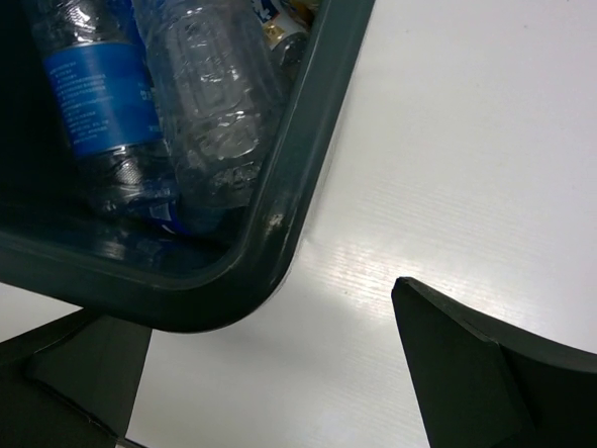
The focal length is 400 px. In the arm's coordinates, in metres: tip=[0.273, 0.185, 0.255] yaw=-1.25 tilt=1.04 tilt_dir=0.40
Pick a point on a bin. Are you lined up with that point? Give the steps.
Bin: pixel (207, 282)
Spot straight below the gripper: (273, 285)
Error right in the image ≈ -0.004 m
Error up in the image ≈ -0.002 m
Image right, in the arm's axes = (cos(yaw), sin(yaw)) = (cos(-1.25), sin(-1.25)) = (0.315, -0.949)
Image up, in the arm's axes = (-sin(yaw), cos(yaw)) = (0.949, 0.315)
Move = error right * image right + error up * image up = -0.004 * (0.315, -0.949) + (-0.002) * (0.949, 0.315) = (-0.003, 0.003) m
New position = tip + move = (0.273, 0.185) + (-0.003, 0.003) = (0.270, 0.188) m
Length of the move = sqrt((-0.003)^2 + 0.003^2) = 0.004 m
Lined up (within 0.02 m)? 0.004 < 0.02, so yes
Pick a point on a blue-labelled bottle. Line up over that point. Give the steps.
Blue-labelled bottle: pixel (95, 68)
Spot straight below the gripper: (273, 285)
Error right in the image ≈ -0.124 m
Error up in the image ≈ 0.140 m
Image right, in the arm's axes = (cos(yaw), sin(yaw)) = (cos(-1.25), sin(-1.25)) = (0.315, -0.949)
Image up, in the arm's axes = (-sin(yaw), cos(yaw)) = (0.949, 0.315)
Move = error right * image right + error up * image up = -0.124 * (0.315, -0.949) + 0.140 * (0.949, 0.315) = (0.094, 0.162) m
New position = tip + move = (0.273, 0.185) + (0.094, 0.162) = (0.367, 0.347) m
Length of the move = sqrt(0.094^2 + 0.162^2) = 0.187 m
Lined up before the move (within 0.02 m)? 0.187 >= 0.02, so no
